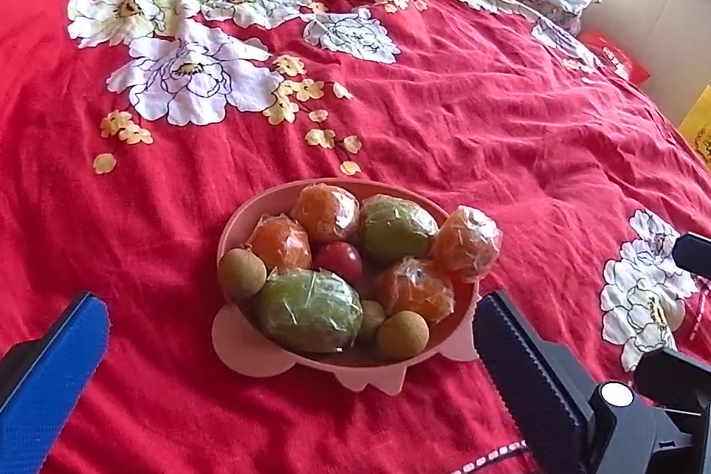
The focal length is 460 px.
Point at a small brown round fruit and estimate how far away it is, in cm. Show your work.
Pixel: (241, 270)
Opposite edges: (231, 249), (252, 296)
Apparent size = sqrt((252 - 231)^2 + (296 - 249)^2) = 51 px
True size: about 2.6 cm
Depth = focal length * true size / apparent size = 460 * 2.6 / 51 = 23.5 cm
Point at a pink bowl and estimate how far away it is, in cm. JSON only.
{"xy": [245, 350], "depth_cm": 21.7}
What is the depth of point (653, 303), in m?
0.250
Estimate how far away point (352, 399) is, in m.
0.218
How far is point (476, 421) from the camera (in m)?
0.210
